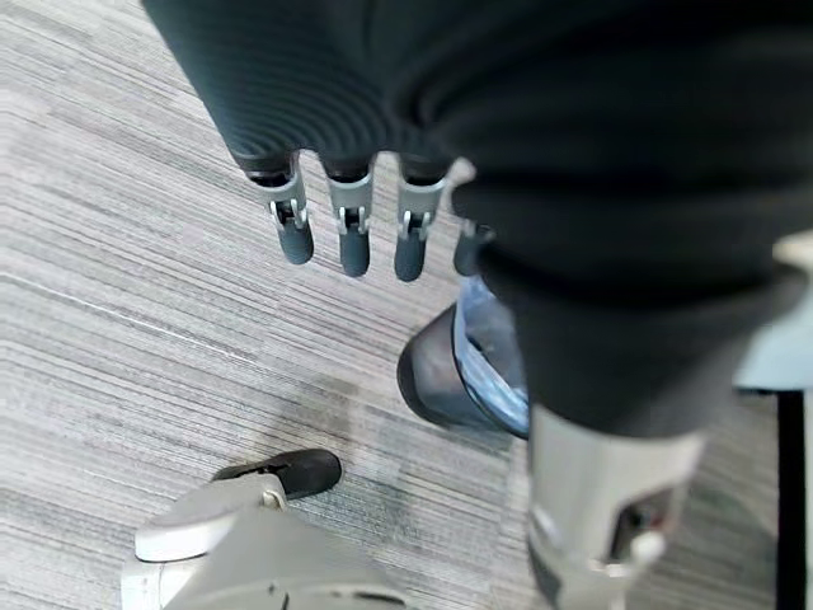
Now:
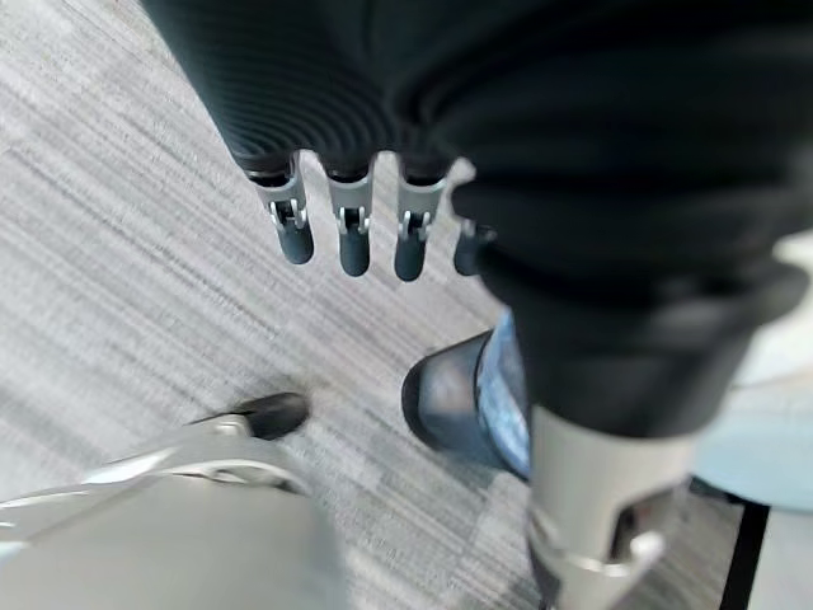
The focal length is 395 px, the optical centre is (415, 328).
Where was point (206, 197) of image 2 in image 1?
[142, 241]
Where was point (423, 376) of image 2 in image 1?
[413, 359]
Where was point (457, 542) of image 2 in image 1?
[493, 510]
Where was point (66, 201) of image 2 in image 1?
[5, 286]
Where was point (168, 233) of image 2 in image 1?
[114, 288]
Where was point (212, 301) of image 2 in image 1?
[179, 344]
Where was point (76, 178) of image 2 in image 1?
[8, 260]
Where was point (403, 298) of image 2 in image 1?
[373, 285]
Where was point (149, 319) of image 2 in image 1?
[121, 380]
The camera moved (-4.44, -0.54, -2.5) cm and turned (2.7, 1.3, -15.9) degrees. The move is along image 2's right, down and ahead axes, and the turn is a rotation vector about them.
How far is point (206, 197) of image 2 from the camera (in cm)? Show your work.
Match in image 1: (142, 241)
Lens distortion: small
Without the rotation = (142, 241) rotated by (-2.7, -1.3, 15.9) degrees = (165, 186)
Disparity in x = 165 - 206 = -41 px
Pixels from centre = 165 - 415 = -250 px
Depth = (focal length * move right - pixels from centre * move ahead) / disparity = (395 * (-4.44) - (-250) * (-2.5)) / (-41) = (-1753.8 - 625) / (-41) = -2378.8 / (-41) = 58.0 cm
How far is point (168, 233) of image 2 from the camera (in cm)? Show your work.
Match in image 1: (114, 288)
Lens distortion: small
Without the rotation = (114, 288) rotated by (-2.7, -1.3, 15.9) degrees = (123, 223)
Disparity in x = 123 - 168 = -45 px
Pixels from centre = 123 - 415 = -292 px
Depth = (focal length * move right - pixels from centre * move ahead) / disparity = (395 * (-4.44) - (-292) * (-2.5)) / (-45) = (-1753.8 - 730) / (-45) = -2483.8 / (-45) = 55.2 cm
